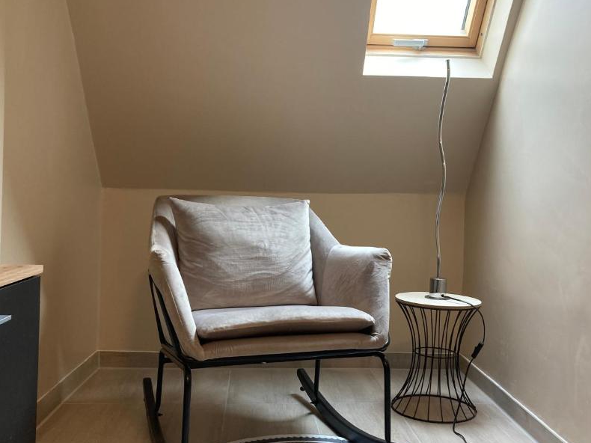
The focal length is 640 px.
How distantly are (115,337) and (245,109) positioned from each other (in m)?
1.27

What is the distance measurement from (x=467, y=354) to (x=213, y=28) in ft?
6.32

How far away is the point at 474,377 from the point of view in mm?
2925

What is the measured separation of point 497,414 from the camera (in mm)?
2497

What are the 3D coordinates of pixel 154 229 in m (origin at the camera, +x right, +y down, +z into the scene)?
(-0.51, 0.03, 2.37)

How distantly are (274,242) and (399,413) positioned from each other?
2.71ft

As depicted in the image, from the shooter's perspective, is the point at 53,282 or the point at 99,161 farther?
the point at 99,161

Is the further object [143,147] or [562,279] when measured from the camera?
[143,147]

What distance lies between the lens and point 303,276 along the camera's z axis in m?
2.50

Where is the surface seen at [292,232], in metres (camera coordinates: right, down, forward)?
(-0.01, 0.04, 2.57)

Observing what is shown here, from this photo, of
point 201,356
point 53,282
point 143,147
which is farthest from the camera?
point 143,147

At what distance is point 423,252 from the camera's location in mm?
3232

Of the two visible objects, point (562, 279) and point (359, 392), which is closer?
point (562, 279)

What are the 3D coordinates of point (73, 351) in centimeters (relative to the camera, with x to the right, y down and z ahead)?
(-93, 54, 273)

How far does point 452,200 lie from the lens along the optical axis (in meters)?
3.24

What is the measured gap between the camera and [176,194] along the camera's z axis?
3.07 m

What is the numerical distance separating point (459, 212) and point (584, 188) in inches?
50.1

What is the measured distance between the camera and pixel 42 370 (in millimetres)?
2313

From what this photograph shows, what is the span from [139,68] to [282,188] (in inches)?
35.7

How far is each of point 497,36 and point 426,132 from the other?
53 cm

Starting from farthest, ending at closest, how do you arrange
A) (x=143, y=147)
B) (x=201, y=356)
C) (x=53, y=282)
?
(x=143, y=147) > (x=53, y=282) > (x=201, y=356)

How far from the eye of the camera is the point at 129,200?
123 inches

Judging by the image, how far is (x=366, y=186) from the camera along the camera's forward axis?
3.19 metres
